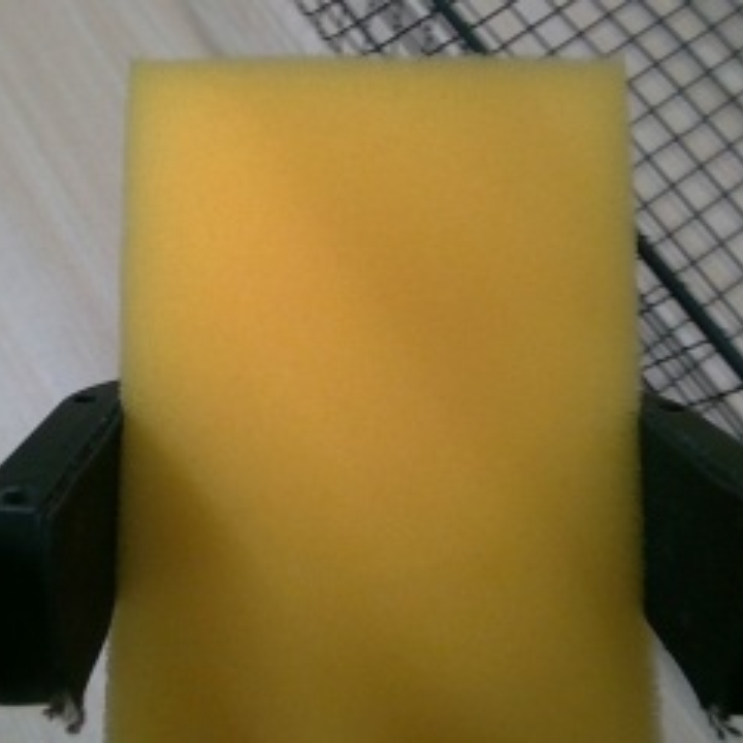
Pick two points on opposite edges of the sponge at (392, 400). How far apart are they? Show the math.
True span ≈ 6.5 cm
Edges: (125, 400), (636, 400)
Span in the image = 636 - 125 = 511 px
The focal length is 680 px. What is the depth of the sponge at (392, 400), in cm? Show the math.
Depth = focal length · true span / span in the image = 680 · 6.5 / 511 = 8.6 cm
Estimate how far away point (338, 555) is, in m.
0.084
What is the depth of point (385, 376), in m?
0.085
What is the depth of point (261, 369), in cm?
8.6
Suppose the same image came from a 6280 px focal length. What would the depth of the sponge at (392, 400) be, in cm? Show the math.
Depth = focal length · true span / span in the image = 6280 · 6.5 / 511 = 79.9 cm
